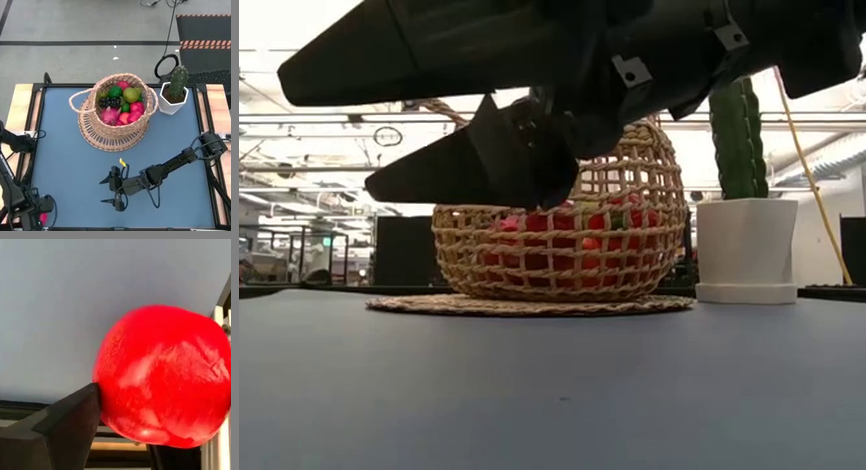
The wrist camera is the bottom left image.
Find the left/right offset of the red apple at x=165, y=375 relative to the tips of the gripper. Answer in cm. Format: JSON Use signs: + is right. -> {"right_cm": -0.2}
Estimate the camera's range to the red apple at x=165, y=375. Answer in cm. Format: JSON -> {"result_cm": 9.0}
